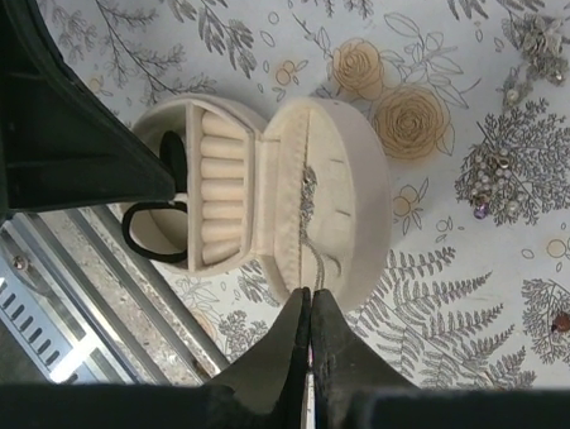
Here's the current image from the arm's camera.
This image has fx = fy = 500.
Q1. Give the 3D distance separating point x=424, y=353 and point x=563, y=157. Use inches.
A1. Roughly 5.0 inches

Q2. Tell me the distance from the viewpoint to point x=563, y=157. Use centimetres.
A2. Roughly 23.5 centimetres

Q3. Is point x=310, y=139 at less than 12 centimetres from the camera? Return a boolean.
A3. False

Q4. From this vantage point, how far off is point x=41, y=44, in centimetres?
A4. Roughly 22.0 centimetres

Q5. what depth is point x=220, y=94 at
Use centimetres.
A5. Roughly 29.7 centimetres

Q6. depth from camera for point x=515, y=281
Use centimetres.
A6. Roughly 25.0 centimetres

